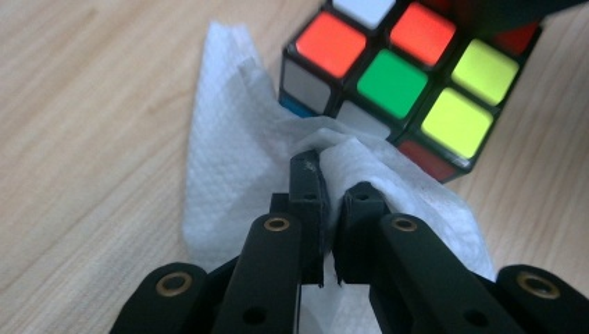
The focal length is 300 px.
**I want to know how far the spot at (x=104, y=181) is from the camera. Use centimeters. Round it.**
12 centimeters.

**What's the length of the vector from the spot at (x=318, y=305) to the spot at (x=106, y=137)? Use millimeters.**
108 millimeters.

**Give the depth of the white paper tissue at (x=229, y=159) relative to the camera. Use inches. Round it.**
5 inches.

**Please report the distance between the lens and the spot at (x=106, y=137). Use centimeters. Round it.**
13 centimeters.

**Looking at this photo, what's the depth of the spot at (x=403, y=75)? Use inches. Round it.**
3 inches.

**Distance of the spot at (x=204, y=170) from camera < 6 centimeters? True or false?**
False.

